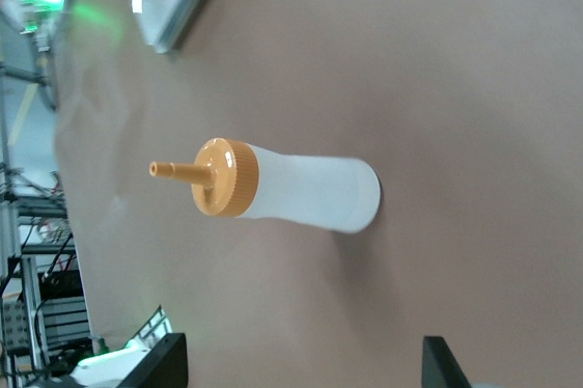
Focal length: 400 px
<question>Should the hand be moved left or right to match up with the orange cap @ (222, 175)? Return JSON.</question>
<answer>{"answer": "left"}</answer>
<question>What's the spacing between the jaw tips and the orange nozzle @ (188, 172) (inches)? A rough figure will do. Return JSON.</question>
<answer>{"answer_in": 6}</answer>
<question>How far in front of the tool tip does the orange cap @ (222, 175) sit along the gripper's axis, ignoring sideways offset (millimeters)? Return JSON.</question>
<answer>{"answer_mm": 103}</answer>
